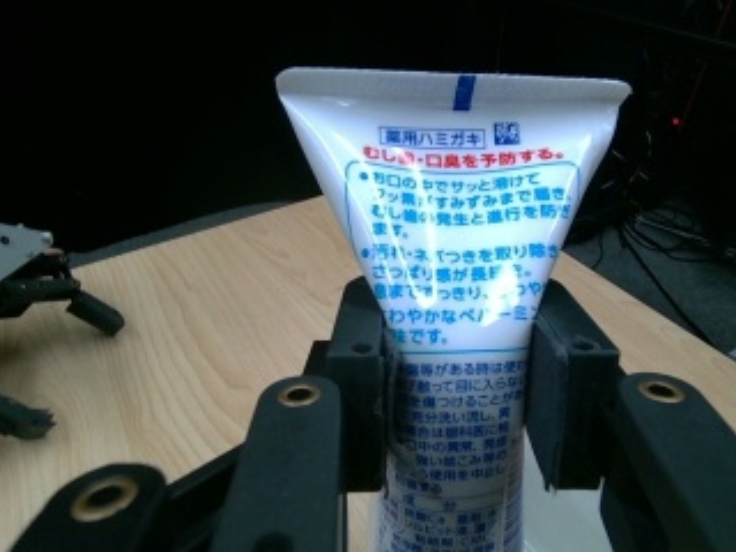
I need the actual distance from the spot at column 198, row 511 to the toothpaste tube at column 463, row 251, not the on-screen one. 54 mm.
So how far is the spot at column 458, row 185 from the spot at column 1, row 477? 370 mm.
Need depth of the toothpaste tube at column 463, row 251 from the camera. 83 mm.
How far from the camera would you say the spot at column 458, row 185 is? 82 mm.
